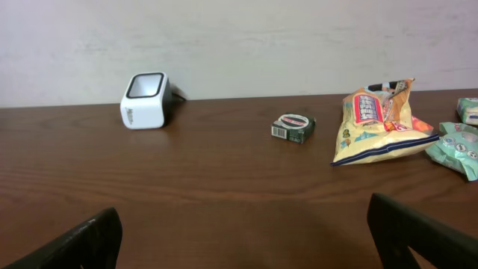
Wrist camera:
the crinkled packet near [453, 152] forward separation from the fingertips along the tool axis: 220 millimeters.
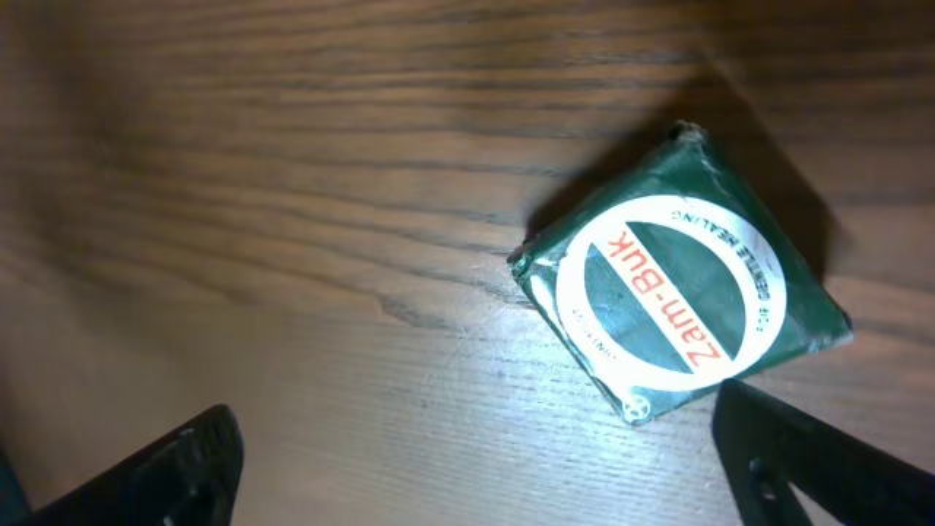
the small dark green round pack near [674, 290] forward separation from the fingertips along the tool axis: 36 millimeters.
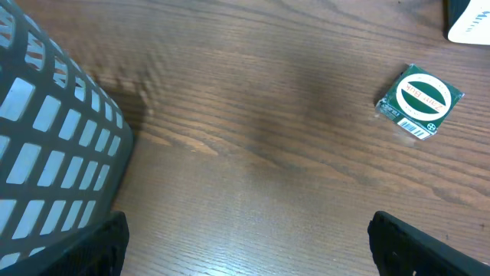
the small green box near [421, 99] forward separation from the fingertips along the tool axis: 196 millimeters.
